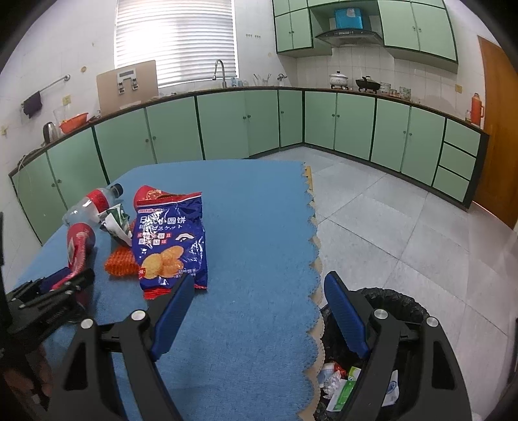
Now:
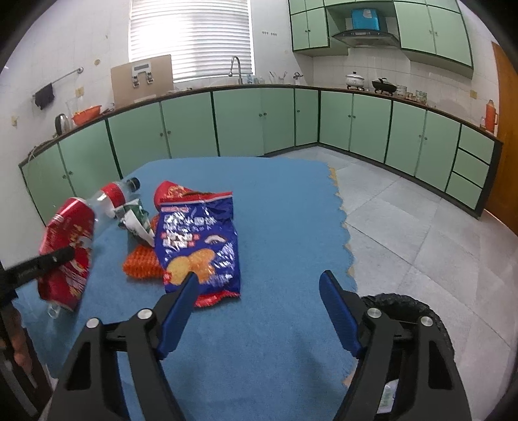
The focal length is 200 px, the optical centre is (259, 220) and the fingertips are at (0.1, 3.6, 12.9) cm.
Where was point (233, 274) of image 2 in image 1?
[200, 268]
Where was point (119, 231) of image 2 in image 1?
[102, 233]
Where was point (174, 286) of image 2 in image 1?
[148, 281]
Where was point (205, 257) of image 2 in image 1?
[175, 253]
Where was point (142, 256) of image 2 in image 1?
[121, 255]
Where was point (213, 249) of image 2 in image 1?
[183, 246]
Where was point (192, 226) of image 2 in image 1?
[165, 226]
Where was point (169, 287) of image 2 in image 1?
[143, 281]
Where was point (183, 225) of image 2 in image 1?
[157, 225]
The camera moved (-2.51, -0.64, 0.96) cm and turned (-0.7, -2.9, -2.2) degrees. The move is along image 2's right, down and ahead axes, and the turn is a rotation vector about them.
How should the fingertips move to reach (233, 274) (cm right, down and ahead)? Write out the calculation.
Match in image 1: (200, 268)
Lens distortion: too large to triangulate
Depth ≈ 17.6 cm
Right of the camera = (x - centre x) * depth / focal length = (233 - 259) * 17.6 / 200 = -2.3 cm
Down from the camera = (y - centre y) * depth / focal length = (274 - 220) * 17.6 / 200 = 4.8 cm
Offset = (right, down, depth) - fingertips = (-2.3, 4.8, 17.6) - (0.1, 3.6, 12.9) = (-2.4, 1.2, 4.7) cm
Would closing now pinch that exact spot? no
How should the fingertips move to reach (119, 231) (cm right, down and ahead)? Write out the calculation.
Match in image 1: (102, 233)
Lens distortion: too large to triangulate
Depth ≈ 26.7 cm
Right of the camera ≈ -22.9 cm
Down from the camera ≈ 1.7 cm
Offset = (right, down, depth) - fingertips = (-22.9, 1.7, 26.7) - (0.1, 3.6, 12.9) = (-23.0, -1.9, 13.8) cm
Would closing now pinch that exact spot? no
